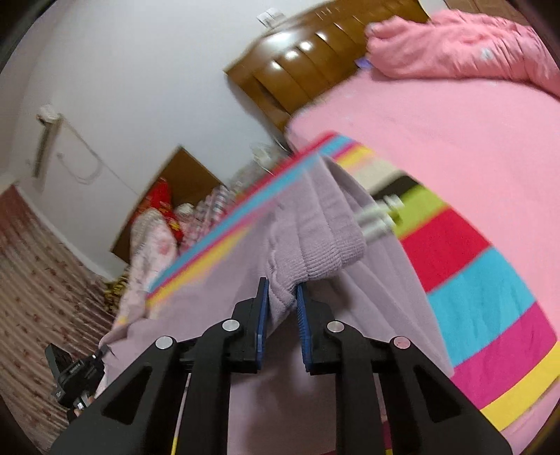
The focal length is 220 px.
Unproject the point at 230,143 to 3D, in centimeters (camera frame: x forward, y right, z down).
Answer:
(149.1, -37.3, -66.4)

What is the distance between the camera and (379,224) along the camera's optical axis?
178 mm

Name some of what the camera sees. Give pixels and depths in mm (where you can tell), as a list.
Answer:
- crumpled pink quilt (462, 46)
- ribbed waistband (329, 242): 116 mm
- lilac pants (315, 228): 126 mm
- wide bed (455, 116)
- blanket (490, 298)

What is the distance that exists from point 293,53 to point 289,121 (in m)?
0.50

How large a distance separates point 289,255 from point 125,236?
7.433ft

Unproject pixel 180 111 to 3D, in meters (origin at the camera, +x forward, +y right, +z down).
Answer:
(1.284, -0.737, -0.883)

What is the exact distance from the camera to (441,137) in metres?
0.32

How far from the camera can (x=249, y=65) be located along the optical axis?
3.576 feet

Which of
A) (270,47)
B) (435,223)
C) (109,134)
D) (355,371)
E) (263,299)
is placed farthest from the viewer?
(109,134)

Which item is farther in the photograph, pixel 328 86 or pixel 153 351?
pixel 328 86

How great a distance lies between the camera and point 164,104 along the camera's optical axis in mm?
1223

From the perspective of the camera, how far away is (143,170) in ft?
4.87

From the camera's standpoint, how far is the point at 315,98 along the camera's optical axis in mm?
1189

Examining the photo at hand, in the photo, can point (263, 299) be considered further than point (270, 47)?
No

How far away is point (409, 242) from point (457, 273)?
0.192 feet

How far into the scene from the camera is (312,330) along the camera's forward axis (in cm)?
8.0

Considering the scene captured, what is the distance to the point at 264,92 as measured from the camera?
1.22m

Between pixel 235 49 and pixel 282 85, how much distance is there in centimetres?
47.5
